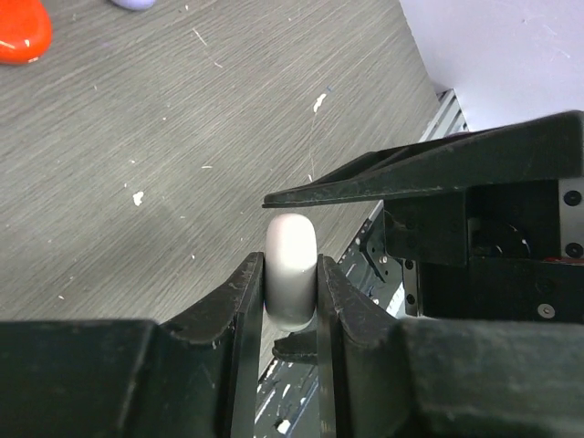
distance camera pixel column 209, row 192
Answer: 30.3 cm.
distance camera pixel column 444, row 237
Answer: 17.0 cm.
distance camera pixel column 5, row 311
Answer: 20.7 cm.
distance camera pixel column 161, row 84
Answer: 28.0 cm.
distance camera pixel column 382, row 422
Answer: 5.1 cm.
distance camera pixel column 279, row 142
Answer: 36.1 cm.
